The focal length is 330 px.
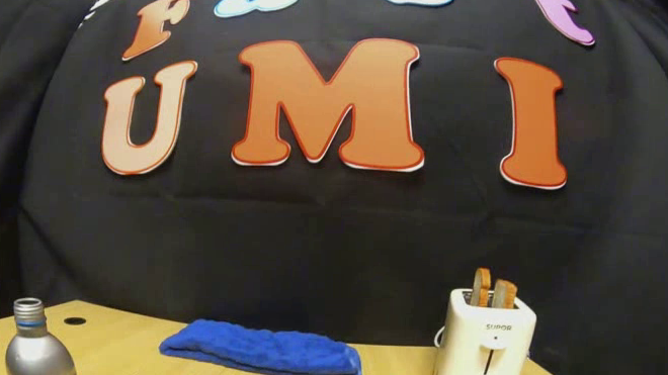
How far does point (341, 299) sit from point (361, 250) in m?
0.110

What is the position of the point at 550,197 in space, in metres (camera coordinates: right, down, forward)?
(0.401, -0.004, 0.501)

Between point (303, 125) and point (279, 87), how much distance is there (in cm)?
10.3

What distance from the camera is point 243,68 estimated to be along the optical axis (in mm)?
609

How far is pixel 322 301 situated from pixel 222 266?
0.205 metres

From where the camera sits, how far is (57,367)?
129 mm

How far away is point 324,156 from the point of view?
1.851 ft

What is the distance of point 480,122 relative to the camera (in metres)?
0.524

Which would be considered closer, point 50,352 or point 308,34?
point 50,352

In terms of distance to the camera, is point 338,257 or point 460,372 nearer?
point 460,372

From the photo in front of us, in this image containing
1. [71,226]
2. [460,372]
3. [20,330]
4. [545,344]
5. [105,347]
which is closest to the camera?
[20,330]

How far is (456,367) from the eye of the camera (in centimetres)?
33.3

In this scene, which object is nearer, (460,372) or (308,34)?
(460,372)

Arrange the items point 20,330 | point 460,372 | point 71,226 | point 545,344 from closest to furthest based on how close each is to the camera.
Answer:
point 20,330, point 460,372, point 545,344, point 71,226

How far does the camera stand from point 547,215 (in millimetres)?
501

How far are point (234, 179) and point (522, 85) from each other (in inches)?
23.35

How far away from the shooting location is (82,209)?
23.49 inches

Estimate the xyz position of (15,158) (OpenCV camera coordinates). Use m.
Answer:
(-0.865, -0.164, 0.576)

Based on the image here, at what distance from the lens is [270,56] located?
1.968ft

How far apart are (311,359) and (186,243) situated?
34.6 centimetres

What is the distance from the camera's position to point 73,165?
0.619 m

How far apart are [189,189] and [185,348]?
1.111ft

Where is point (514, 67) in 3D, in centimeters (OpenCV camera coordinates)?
(36.2, -28.7, 52.5)
